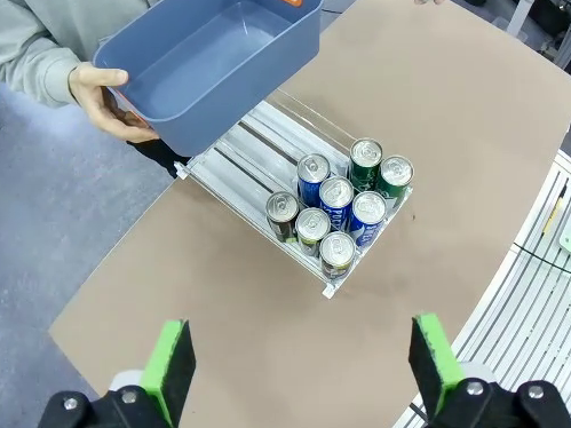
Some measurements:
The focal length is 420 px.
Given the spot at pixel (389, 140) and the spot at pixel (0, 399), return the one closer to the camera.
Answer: the spot at pixel (389, 140)
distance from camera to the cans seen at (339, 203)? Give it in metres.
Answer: 0.60 m
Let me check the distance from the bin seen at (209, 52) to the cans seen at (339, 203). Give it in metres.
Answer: 0.30 m
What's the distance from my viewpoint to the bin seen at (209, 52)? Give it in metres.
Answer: 0.58 m
